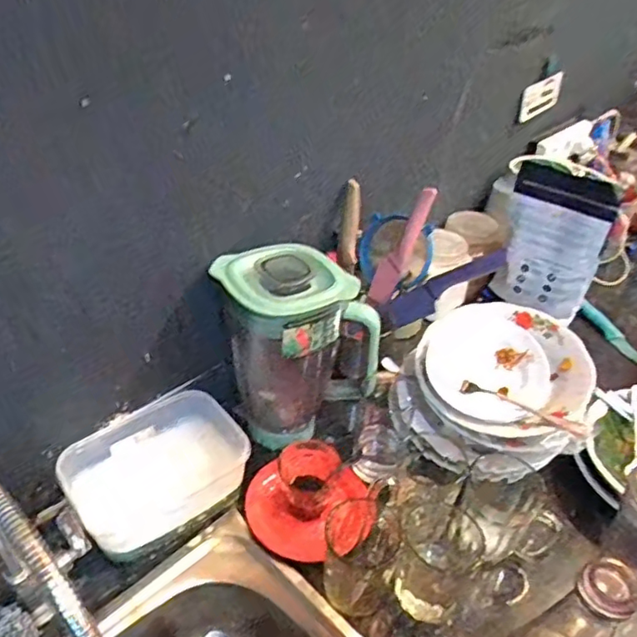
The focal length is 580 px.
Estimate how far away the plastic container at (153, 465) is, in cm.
68.8
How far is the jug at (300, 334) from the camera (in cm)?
72.2
